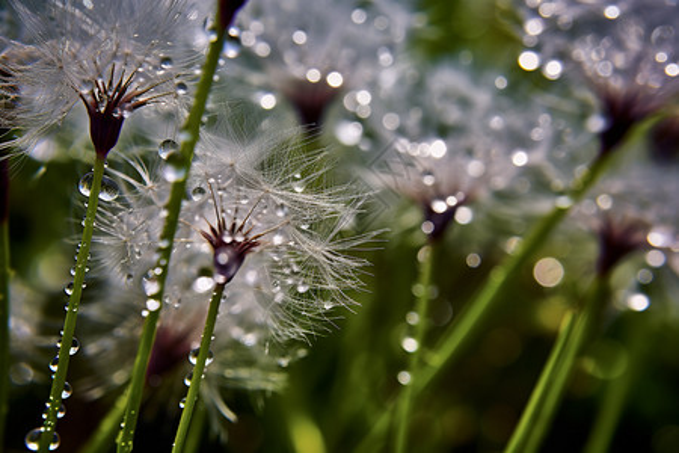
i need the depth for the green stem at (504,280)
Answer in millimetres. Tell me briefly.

About 143 mm from the camera.

